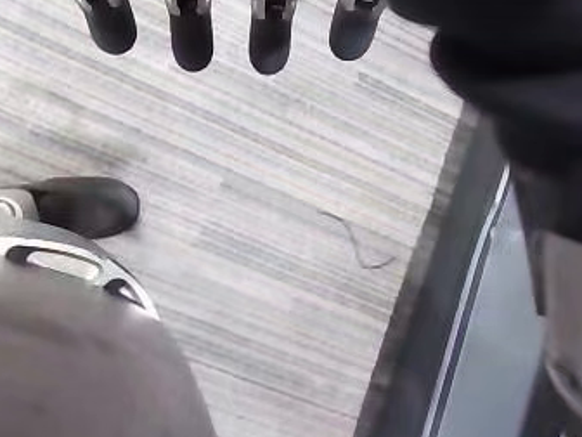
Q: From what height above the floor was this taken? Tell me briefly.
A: It's 57.9 centimetres up.
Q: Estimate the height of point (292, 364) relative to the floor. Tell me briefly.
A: It's 0.0 centimetres up.
